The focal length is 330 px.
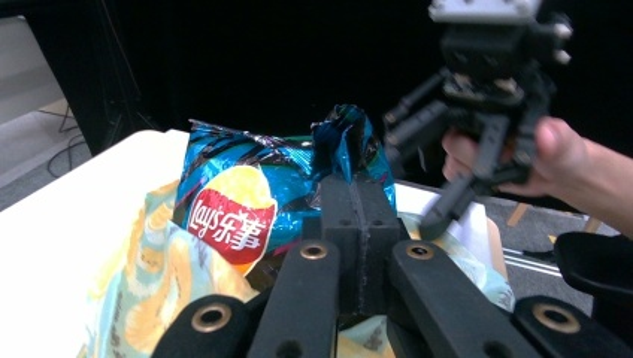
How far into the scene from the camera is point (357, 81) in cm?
119.2

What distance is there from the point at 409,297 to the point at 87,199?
445 mm

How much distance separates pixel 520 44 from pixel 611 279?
12.17 inches

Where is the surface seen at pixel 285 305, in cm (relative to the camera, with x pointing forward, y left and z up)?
(5.8, 0.6, -2.3)

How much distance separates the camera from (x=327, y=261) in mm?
71

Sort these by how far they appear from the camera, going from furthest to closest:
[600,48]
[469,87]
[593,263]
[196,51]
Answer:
[196,51] > [600,48] > [593,263] > [469,87]

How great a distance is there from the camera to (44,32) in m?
0.998

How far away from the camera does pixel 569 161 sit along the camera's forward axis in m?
0.229

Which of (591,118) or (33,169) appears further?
(33,169)

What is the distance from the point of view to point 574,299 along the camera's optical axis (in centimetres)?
114.3

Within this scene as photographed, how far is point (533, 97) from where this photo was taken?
190 mm

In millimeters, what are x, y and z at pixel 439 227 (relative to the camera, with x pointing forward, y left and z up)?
(172, -65, -26)

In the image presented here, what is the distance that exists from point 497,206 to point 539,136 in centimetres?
148.7

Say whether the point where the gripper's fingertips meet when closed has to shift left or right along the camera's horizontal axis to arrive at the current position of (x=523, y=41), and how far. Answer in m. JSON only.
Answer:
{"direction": "right", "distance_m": 0.102}

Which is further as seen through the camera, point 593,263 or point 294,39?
point 294,39

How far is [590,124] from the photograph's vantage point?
1.080 m

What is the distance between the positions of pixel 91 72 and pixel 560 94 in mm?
1631

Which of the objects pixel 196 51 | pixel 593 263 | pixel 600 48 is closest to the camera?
pixel 593 263

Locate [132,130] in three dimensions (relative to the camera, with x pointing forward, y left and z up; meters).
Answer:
(1.383, 0.792, 0.210)

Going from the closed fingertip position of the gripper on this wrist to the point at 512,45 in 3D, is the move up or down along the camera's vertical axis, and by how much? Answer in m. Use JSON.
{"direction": "up", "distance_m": 0.078}

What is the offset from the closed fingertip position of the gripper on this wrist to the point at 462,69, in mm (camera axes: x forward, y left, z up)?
(91, -82, 77)

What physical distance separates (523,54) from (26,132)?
2181 mm

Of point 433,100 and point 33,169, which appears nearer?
point 433,100

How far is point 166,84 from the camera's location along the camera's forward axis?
1410mm

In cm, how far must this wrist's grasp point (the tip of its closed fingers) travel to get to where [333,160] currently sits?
3.1

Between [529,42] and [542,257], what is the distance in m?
1.385

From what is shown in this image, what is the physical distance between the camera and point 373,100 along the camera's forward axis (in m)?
1.217
